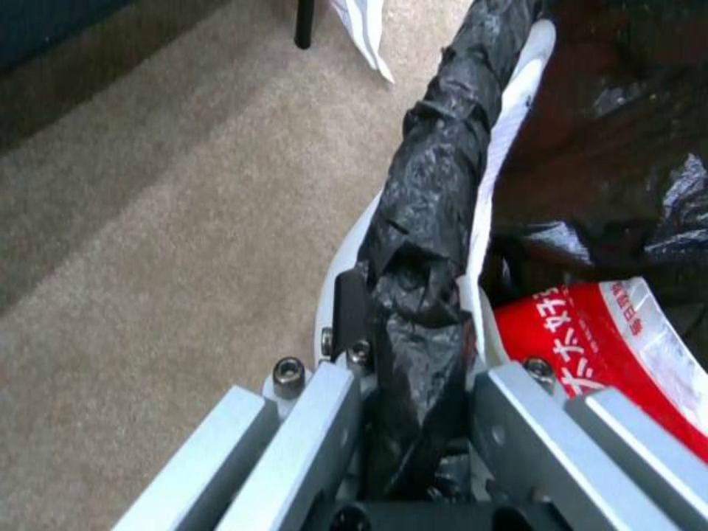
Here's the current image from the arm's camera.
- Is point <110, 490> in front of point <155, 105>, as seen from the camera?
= yes
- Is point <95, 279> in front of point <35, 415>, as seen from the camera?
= no
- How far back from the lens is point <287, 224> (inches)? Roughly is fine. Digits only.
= 18
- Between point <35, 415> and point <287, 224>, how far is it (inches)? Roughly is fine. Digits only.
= 11
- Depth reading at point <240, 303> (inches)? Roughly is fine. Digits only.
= 16
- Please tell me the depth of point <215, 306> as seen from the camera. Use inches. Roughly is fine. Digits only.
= 16
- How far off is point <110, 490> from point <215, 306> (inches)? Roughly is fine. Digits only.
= 6
